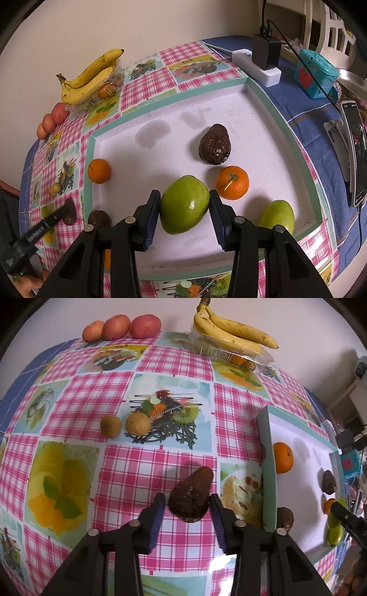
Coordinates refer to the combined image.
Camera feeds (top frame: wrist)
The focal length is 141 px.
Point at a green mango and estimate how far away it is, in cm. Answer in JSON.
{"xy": [185, 204], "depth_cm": 9.3}
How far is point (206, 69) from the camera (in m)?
0.245
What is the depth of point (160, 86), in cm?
25.4
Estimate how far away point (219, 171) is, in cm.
16.5
